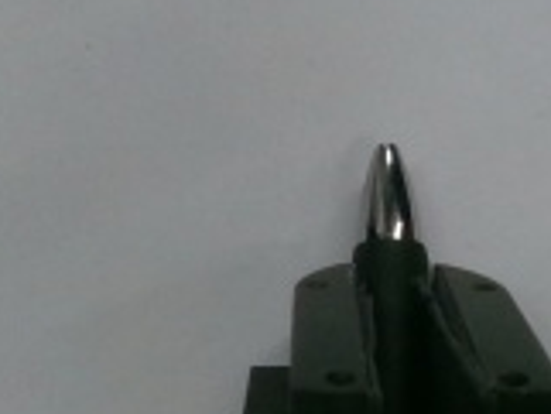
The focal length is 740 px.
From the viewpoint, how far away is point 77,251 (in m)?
0.119

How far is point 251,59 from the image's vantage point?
0.425 ft

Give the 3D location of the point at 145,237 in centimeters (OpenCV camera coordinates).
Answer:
(-2.0, 0.5, 11.9)

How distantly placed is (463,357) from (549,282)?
0.140ft

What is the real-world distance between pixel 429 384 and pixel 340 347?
0.051 ft

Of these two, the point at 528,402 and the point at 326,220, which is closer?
the point at 528,402

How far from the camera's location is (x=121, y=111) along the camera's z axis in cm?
12.7

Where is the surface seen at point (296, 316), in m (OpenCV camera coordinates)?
(0.003, 0.013, 0.088)

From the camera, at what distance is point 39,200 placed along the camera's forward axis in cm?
12.2

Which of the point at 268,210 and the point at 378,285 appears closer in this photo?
the point at 378,285

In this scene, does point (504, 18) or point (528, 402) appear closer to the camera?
point (528, 402)

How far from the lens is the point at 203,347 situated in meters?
0.113

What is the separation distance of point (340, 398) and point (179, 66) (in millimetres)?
74

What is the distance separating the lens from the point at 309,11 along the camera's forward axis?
0.132 meters

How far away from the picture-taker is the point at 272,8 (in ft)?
0.436

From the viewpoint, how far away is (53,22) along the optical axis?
13.3 centimetres
